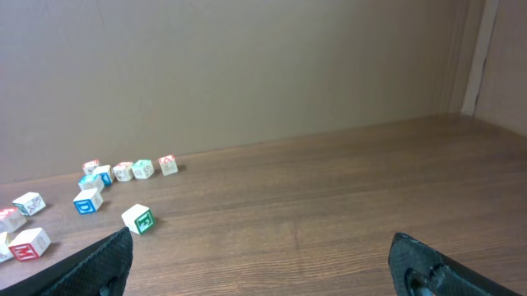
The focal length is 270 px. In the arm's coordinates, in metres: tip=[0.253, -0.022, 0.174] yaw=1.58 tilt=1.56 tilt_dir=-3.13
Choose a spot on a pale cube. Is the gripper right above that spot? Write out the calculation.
Pale cube: pixel (137, 217)
Where the gripper would land: below the image
Gap right in the image ≈ -0.204 m
Gap up in the image ≈ 0.233 m
Image right, in the arm's axes = (cos(yaw), sin(yaw)) = (cos(1.58), sin(1.58)) = (-0.009, 1.000)
Image up, in the arm's axes = (-sin(yaw), cos(yaw)) = (-1.000, -0.009)
Move = gap right * image right + gap up * image up = -0.204 * (-0.009, 1.000) + 0.233 * (-1.000, -0.009) = (-0.231, -0.206) m
New position = tip + move = (0.253, -0.022) + (-0.231, -0.206) = (0.022, -0.228) m
Distance to move = sqrt((-0.231)^2 + (-0.206)^2) = 0.310 m
Lined up (within 0.02 m)? 0.310 >= 0.02, so no
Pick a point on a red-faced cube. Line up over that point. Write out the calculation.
Red-faced cube: pixel (28, 246)
Where the gripper would land: below the image
Gap right in the image ≈ -0.351 m
Gap up in the image ≈ 0.200 m
Image right, in the arm's axes = (cos(yaw), sin(yaw)) = (cos(1.58), sin(1.58)) = (-0.009, 1.000)
Image up, in the arm's axes = (-sin(yaw), cos(yaw)) = (-1.000, -0.009)
Move = gap right * image right + gap up * image up = -0.351 * (-0.009, 1.000) + 0.200 * (-1.000, -0.009) = (-0.197, -0.353) m
New position = tip + move = (0.253, -0.022) + (-0.197, -0.353) = (0.056, -0.375) m
Distance to move = sqrt((-0.197)^2 + (-0.353)^2) = 0.404 m
Lined up before the move (within 0.02 m)? 0.404 >= 0.02, so no
